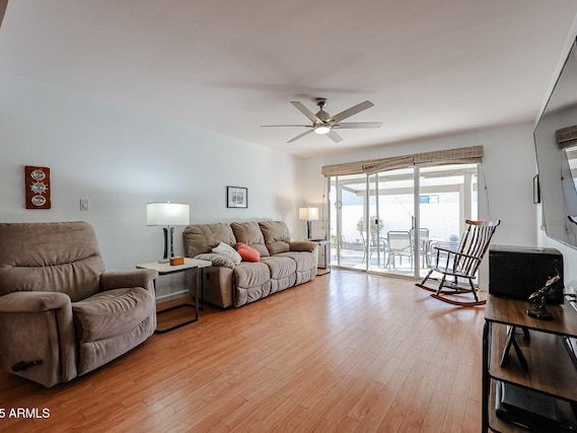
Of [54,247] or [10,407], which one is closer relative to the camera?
[10,407]

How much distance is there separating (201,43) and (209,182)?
7.81 feet

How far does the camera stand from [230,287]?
3303 millimetres

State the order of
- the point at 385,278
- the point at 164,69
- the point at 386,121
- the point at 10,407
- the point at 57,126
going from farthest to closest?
1. the point at 385,278
2. the point at 386,121
3. the point at 57,126
4. the point at 164,69
5. the point at 10,407

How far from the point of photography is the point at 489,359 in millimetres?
1287

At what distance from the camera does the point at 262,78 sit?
246 cm

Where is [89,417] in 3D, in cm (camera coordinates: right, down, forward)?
(-114, 116, 160)

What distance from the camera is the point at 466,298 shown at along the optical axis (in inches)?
137

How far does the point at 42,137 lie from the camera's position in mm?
2730

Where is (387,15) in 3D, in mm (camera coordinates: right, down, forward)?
(626, -1257, 1647)

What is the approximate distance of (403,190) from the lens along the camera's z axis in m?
4.74

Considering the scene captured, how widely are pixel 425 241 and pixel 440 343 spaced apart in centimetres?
249

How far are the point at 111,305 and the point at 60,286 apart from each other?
63cm

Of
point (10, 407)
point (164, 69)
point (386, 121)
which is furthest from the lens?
point (386, 121)

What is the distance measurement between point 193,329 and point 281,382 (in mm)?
1300

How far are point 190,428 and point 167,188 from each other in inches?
114

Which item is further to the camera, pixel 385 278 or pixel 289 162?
pixel 289 162

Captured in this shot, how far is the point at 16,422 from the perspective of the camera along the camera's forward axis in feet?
5.23

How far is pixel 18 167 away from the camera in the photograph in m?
2.61

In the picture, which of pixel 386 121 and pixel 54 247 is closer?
pixel 54 247

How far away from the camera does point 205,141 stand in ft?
13.4

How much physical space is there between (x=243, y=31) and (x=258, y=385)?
2.41m

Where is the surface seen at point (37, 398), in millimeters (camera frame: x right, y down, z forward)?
(-1599, 1159, 1792)
